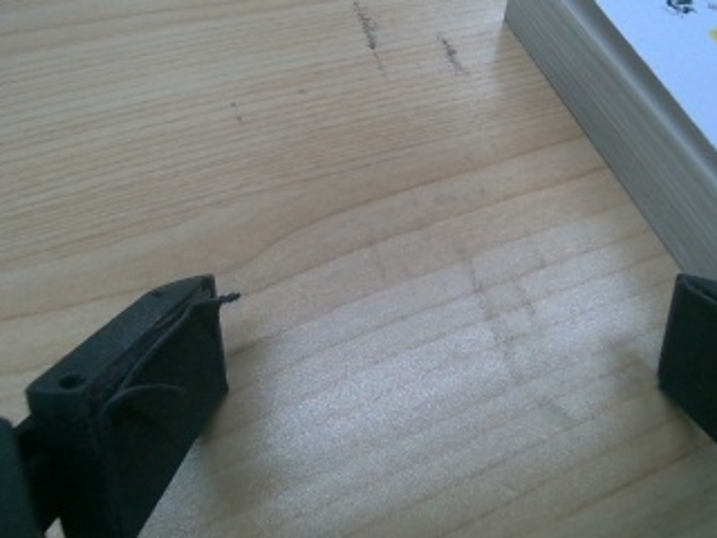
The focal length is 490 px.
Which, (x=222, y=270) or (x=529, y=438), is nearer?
(x=529, y=438)

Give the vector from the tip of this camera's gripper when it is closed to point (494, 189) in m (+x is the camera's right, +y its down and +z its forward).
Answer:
(0.017, -0.027, 0.006)

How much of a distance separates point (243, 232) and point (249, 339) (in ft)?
0.09

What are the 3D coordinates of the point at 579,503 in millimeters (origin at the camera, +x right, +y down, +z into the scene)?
(40, 43, 86)

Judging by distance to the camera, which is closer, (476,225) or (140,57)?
(476,225)

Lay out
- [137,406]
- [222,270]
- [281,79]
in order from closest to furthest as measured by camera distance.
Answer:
[137,406] < [222,270] < [281,79]

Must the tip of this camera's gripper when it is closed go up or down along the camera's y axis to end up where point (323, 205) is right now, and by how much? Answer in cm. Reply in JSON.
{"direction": "up", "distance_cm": 2.3}

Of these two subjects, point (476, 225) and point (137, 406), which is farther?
point (476, 225)

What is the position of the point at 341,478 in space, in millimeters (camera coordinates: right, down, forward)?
(-3, 40, 92)

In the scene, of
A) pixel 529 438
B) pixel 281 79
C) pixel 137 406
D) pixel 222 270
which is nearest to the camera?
pixel 137 406

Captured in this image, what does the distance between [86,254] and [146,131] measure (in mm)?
38

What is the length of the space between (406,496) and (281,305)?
4.7cm

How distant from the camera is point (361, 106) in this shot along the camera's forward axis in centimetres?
13.4

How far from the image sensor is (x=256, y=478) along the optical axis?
93 mm

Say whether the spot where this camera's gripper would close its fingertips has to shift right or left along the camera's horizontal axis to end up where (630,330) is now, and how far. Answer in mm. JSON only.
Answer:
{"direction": "right", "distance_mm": 41}

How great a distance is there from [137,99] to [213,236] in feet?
0.17

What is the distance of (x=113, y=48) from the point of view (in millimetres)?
151

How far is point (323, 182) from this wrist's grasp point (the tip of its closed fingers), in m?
0.04

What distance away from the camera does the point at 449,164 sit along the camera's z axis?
123 millimetres

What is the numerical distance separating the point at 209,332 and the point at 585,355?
2.93 inches

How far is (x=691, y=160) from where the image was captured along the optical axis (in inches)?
3.73

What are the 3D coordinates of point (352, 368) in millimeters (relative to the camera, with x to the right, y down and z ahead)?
(-1, 21, 101)

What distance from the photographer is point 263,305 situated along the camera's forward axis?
0.11 meters

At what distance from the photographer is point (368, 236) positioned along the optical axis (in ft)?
0.38

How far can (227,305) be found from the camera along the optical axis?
0.11m

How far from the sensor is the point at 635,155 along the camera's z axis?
0.359 ft

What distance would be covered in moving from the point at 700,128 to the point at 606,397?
0.187ft
